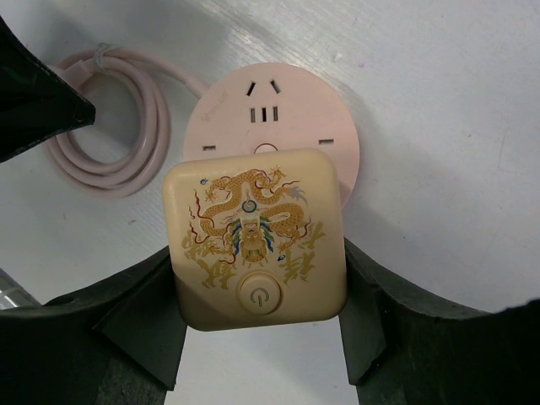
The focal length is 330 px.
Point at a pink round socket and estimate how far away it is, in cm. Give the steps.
Location: (268, 107)
Edges: (199, 102), (358, 146)
Size in pixels = sqrt((358 - 199)^2 + (146 - 102)^2) = 165 px
Actual size: about 9.2 cm
Distance = focal length * actual size / size in pixels = 330 * 9.2 / 165 = 18.4 cm
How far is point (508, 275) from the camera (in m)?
0.190
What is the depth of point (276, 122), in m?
0.179
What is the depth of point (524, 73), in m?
0.177
